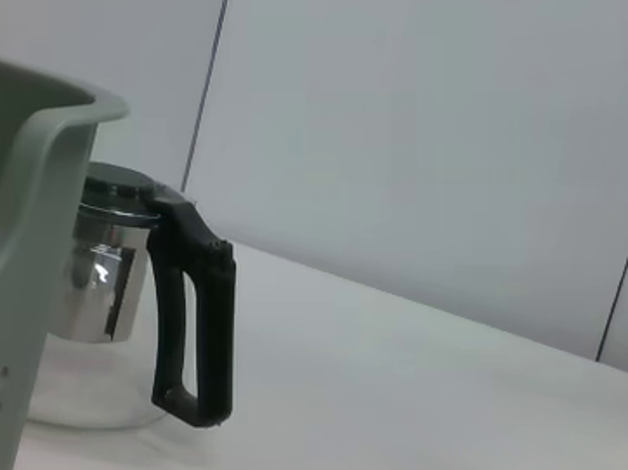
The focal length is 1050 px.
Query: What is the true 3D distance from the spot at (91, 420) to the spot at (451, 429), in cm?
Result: Just about 22.7 cm.
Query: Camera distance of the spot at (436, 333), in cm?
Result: Looks like 82.0 cm.
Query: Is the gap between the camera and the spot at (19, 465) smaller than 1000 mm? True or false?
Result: True.
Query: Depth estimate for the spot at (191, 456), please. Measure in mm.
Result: About 524 mm from the camera.
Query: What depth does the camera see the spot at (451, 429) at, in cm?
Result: 64.2 cm from the camera.
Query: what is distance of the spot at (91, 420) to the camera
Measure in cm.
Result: Maybe 52.2 cm.
